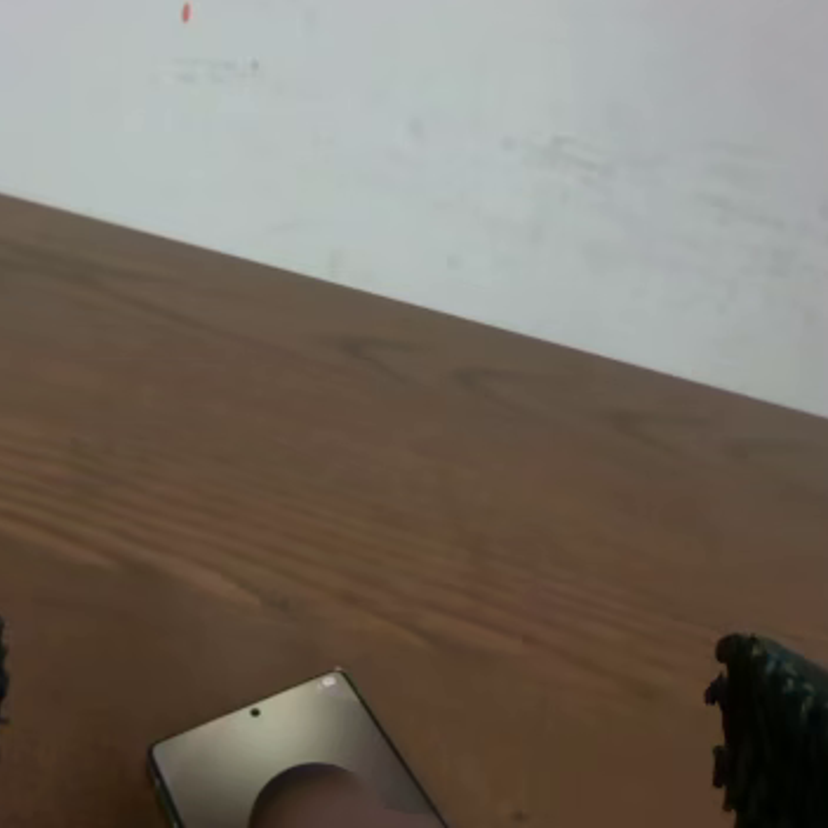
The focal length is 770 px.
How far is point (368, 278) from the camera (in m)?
0.616
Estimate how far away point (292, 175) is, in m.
0.578
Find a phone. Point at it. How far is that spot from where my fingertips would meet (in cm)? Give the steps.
Where the fingertips would meet: pixel (370, 676), depth ~ 9.5 cm
Phone: pixel (290, 765), depth ~ 25.1 cm
Ahead = object depth - fingertip depth = 25.1 - 9.5 = 15.6 cm
Right of the fingertips ~ -2.8 cm
Down from the fingertips ~ 8.5 cm
Distance = sqrt(ahead**2 + right**2 + down**2) = sqrt(15.6**2 + (-2.8)**2 + 8.5**2) = 18.0 cm
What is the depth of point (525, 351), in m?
0.602
